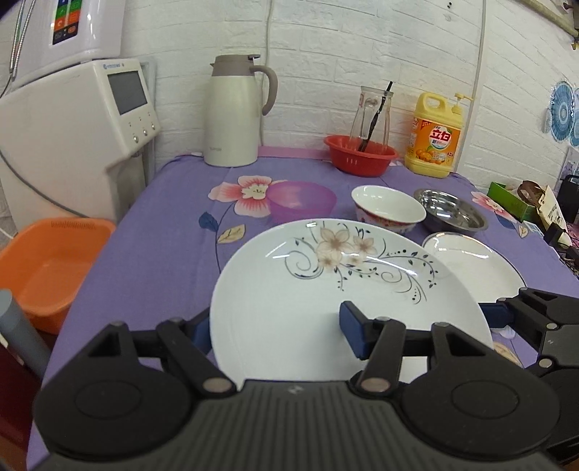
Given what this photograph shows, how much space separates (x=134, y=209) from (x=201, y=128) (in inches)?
13.91

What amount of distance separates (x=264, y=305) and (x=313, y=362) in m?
0.042

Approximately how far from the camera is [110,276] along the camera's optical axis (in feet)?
0.842

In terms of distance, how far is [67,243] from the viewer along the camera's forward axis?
1.537ft

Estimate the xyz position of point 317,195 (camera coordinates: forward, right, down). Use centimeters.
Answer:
(40.8, 3.0, -6.9)

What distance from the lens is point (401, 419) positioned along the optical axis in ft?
0.155

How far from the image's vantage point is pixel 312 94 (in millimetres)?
634

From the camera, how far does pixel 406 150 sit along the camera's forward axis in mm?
755

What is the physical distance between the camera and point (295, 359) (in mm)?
134

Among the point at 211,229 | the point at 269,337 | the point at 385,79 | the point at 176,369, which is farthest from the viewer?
the point at 385,79

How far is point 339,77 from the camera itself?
24.09 inches

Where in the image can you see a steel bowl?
(451,214)

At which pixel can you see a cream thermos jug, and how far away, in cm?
[232,112], 51.1 cm

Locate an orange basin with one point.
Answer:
(47, 265)

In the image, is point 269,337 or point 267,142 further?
point 267,142

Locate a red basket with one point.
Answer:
(360, 154)

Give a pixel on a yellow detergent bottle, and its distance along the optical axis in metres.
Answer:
(434, 138), 0.624 metres

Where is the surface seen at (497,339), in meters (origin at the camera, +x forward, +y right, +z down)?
(0.235, 0.231, 0.115)

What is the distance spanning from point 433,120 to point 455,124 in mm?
77

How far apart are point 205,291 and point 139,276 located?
0.276 feet

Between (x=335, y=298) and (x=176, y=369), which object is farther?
(x=335, y=298)

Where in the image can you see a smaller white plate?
[478,265]

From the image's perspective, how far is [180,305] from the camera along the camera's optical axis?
24.4cm
